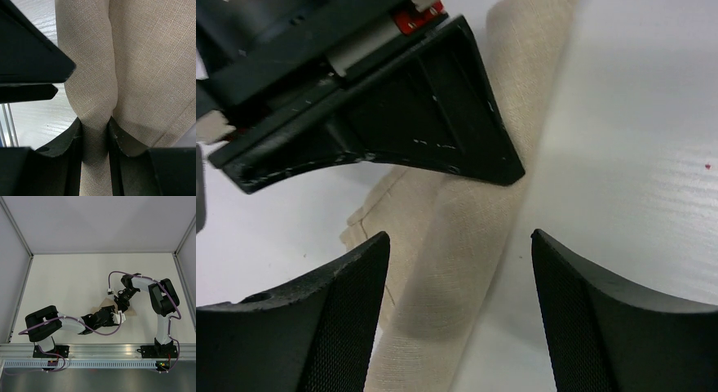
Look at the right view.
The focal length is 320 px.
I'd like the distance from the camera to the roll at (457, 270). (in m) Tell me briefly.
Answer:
Estimated at 0.164 m.
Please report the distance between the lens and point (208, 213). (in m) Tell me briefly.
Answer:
Around 0.377 m.
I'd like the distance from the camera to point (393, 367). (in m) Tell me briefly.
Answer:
It's about 0.166 m away.
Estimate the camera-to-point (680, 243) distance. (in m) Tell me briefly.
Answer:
Roughly 0.140 m from the viewpoint.
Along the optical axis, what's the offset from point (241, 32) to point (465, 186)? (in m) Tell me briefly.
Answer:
0.058 m farther.
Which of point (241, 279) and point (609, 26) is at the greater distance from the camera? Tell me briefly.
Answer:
It would be point (241, 279).
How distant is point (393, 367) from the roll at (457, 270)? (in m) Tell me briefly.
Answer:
Around 0.062 m.
